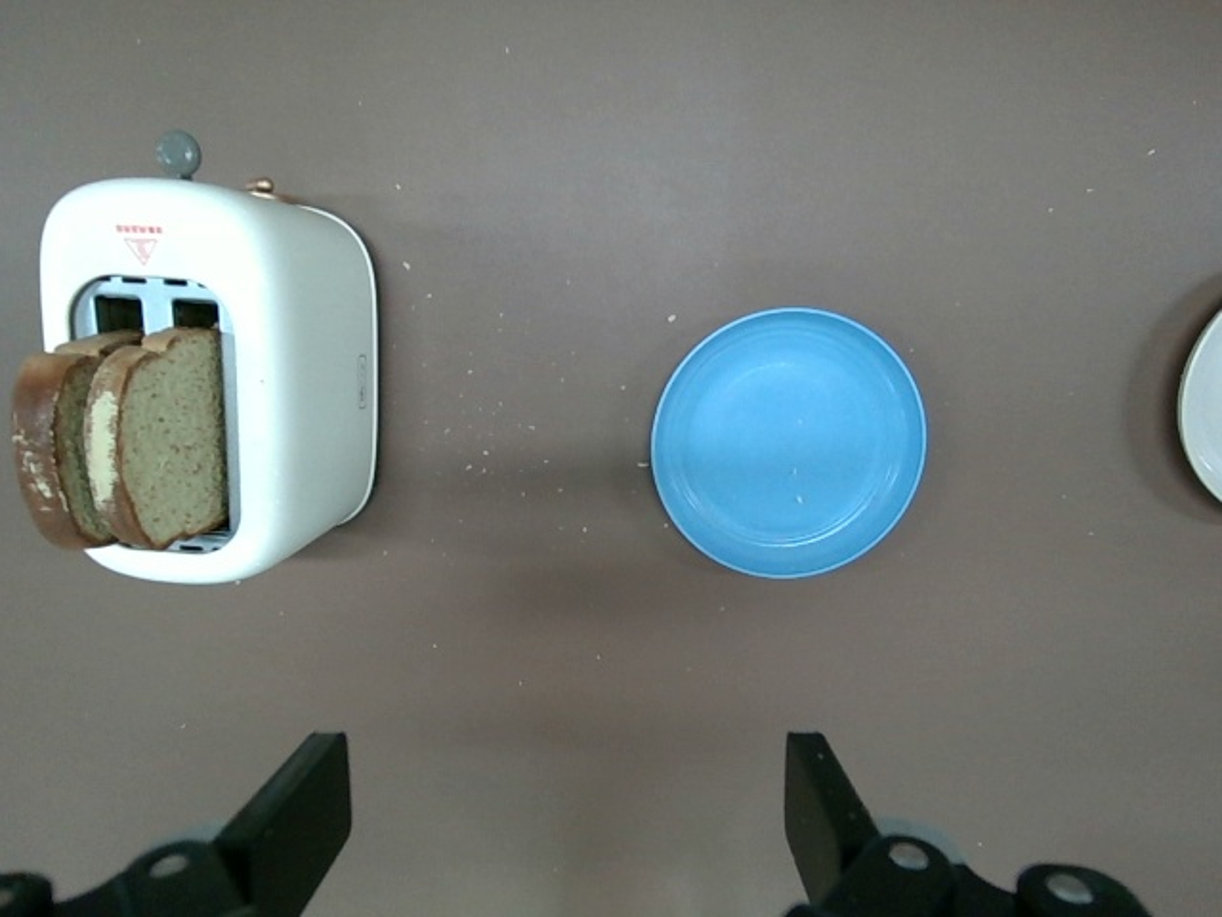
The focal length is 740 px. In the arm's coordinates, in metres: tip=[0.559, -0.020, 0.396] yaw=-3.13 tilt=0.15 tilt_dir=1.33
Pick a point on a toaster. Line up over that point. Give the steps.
Toaster: pixel (142, 253)
Where the gripper would land: (623, 424)
Offset right in the image ≈ -0.241 m
Offset up in the image ≈ 0.124 m
Image right, in the arm's axes = (cos(yaw), sin(yaw)) = (cos(-3.13), sin(-3.13)) = (-1.000, -0.012)
Image up, in the arm's axes = (-sin(yaw), cos(yaw)) = (0.012, -1.000)
Move = offset right · image right + offset up · image up = -0.241 · (-1.000, -0.012) + 0.124 · (0.012, -1.000) = (0.242, -0.121) m
Target = tip + move = (0.559, -0.020) + (0.242, -0.121) = (0.801, -0.141) m
Distance to move = √(0.242² + (-0.121)²) = 0.271 m
Already lined up (within 0.02 m)? 0.271 ≥ 0.02, so no
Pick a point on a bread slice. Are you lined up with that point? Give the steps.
Bread slice: pixel (155, 415)
Where the gripper would land: (623, 424)
Offset right in the image ≈ -0.220 m
Offset up in the image ≈ 0.046 m
Image right, in the arm's axes = (cos(yaw), sin(yaw)) = (cos(-3.13), sin(-3.13)) = (-1.000, -0.012)
Image up, in the arm's axes = (-sin(yaw), cos(yaw)) = (0.012, -1.000)
Move = offset right · image right + offset up · image up = -0.220 · (-1.000, -0.012) + 0.046 · (0.012, -1.000) = (0.221, -0.043) m
Target = tip + move = (0.559, -0.020) + (0.221, -0.043) = (0.780, -0.063) m
Distance to move = √(0.221² + (-0.043)²) = 0.225 m
Lined up (within 0.02 m)? 0.225 ≥ 0.02, so no
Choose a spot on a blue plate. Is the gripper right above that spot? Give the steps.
Blue plate: pixel (791, 419)
Where the gripper would land: (623, 424)
Offset right in the image ≈ 0.124 m
Offset up in the image ≈ 0.003 m
Image right, in the arm's axes = (cos(yaw), sin(yaw)) = (cos(-3.13), sin(-3.13)) = (-1.000, -0.012)
Image up, in the arm's axes = (-sin(yaw), cos(yaw)) = (0.012, -1.000)
Move = offset right · image right + offset up · image up = 0.124 · (-1.000, -0.012) + 0.003 · (0.012, -1.000) = (-0.124, -0.004) m
Target = tip + move = (0.559, -0.020) + (-0.124, -0.004) = (0.435, -0.024) m
Distance to move = √((-0.124)² + (-0.004)²) = 0.124 m
Lined up (within 0.02 m)? 0.124 ≥ 0.02, so no
